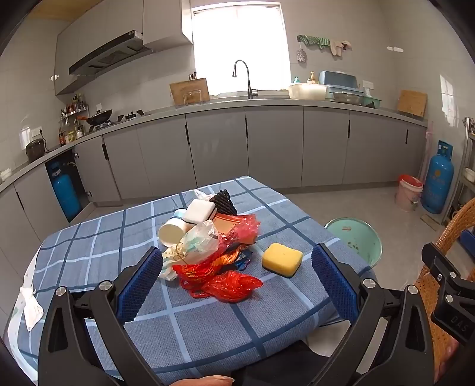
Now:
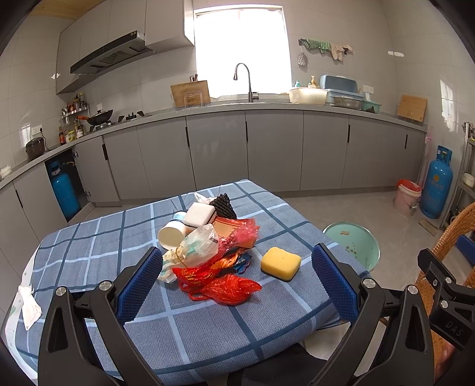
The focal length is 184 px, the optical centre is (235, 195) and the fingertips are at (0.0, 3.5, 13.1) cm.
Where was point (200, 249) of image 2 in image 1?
[200, 245]
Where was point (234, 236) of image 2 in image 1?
[235, 232]
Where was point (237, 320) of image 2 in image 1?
[239, 317]
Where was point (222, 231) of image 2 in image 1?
[222, 227]
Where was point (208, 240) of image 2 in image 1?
[208, 236]
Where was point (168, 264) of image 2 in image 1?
[168, 262]
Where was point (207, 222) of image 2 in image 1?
[207, 218]
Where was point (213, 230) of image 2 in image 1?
[213, 226]
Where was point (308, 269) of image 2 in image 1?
[310, 265]
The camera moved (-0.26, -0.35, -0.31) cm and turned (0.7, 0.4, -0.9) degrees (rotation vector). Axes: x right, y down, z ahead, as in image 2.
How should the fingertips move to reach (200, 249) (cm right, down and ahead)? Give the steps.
Match in image 1: (200, 245)
Lens distortion: small
Without the rotation = (200, 245) rotated by (-0.7, -0.4, 0.9) degrees = (198, 247)
Parallax in x = 198 - 200 = -2 px, too small to triangulate
Depth: about 26.4 cm
Right of the camera: about -5.3 cm
Down from the camera: about 8.1 cm
Offset = (right, down, depth) - fingertips = (-5.3, 8.1, 26.4) - (0.0, 3.5, 13.1) = (-5.3, 4.6, 13.3) cm
Between the fingers? no
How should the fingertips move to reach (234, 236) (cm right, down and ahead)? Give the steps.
Match in image 1: (235, 232)
Lens distortion: small
Without the rotation = (235, 232) rotated by (-0.7, -0.4, 0.9) degrees = (233, 234)
Parallax in y = 234 - 236 = -2 px, too small to triangulate
Depth: about 31.1 cm
Right of the camera: about -0.1 cm
Down from the camera: about 7.2 cm
Offset = (right, down, depth) - fingertips = (-0.1, 7.2, 31.1) - (0.0, 3.5, 13.1) = (-0.1, 3.7, 18.0) cm
Between the fingers? no
